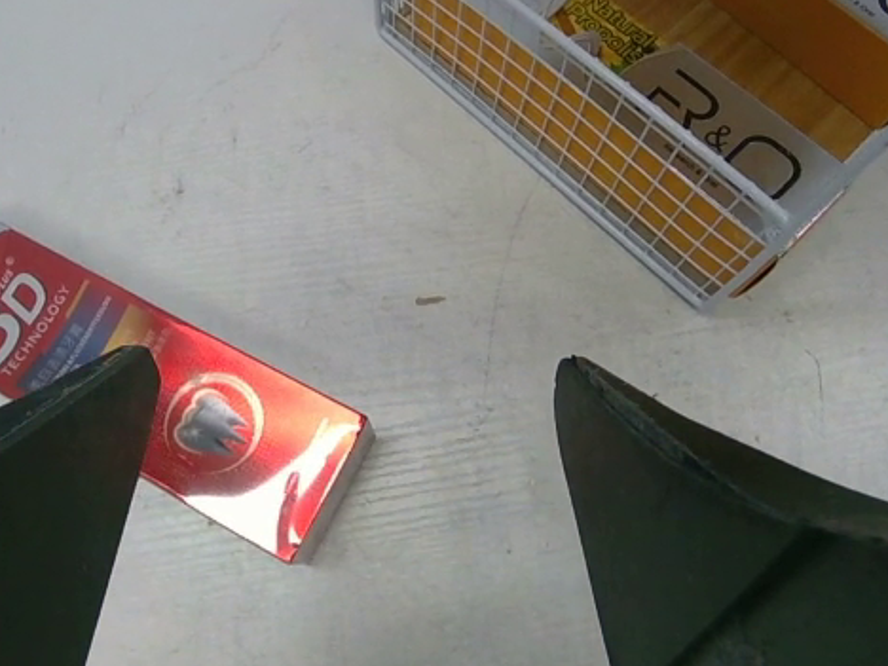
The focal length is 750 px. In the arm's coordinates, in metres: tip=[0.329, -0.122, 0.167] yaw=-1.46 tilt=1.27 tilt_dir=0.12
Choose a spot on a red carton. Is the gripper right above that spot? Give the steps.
Red carton: pixel (260, 452)
Where the gripper would land: (383, 476)
Error right in the picture ≈ -0.040 m
Error up in the picture ≈ 0.002 m
Picture right, in the arm's axes = (cos(yaw), sin(yaw)) = (cos(-1.46), sin(-1.46)) = (0.111, -0.994)
Picture up, in the arm's axes = (-sin(yaw), cos(yaw)) = (0.994, 0.111)
Move = error right × picture right + error up × picture up = -0.040 × (0.111, -0.994) + 0.002 × (0.994, 0.111) = (-0.002, 0.040) m
Target = tip + move = (0.329, -0.122) + (-0.002, 0.040) = (0.327, -0.082) m
Length of the move = √((-0.002)² + 0.040²) = 0.040 m
Lined up (within 0.02 m)? 0.040 ≥ 0.02, so no
